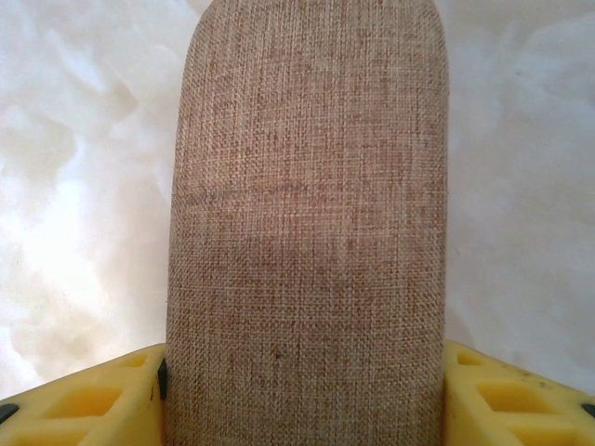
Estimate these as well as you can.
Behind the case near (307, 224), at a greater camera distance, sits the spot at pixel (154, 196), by 0.046 meters.
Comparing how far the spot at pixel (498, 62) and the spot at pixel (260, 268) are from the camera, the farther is the spot at pixel (498, 62).
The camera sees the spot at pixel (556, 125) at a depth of 0.099 meters.
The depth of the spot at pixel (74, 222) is 0.121 meters.
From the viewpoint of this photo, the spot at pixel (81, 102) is 0.121 meters away.
